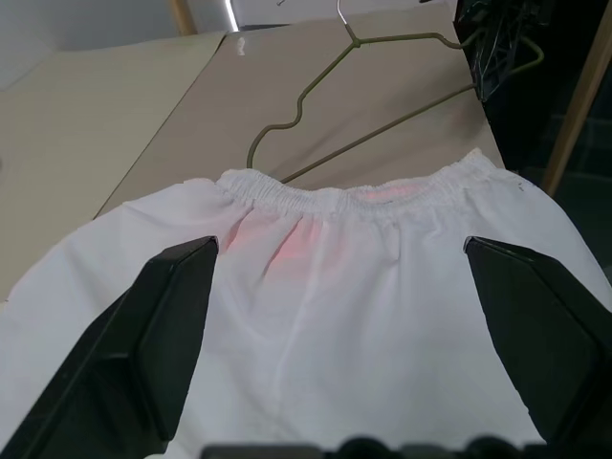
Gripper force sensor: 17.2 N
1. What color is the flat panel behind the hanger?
Beige or tan
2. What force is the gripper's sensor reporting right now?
17.2 N
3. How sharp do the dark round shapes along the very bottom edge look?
They look blurry and out of focus.
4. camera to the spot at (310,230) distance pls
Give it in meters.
I'd say 0.284 m.
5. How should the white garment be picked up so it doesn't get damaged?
Pinch the gathered edge gently
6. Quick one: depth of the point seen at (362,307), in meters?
I'd say 0.239 m.
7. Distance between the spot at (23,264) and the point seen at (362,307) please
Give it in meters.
Somewhere around 0.303 m.
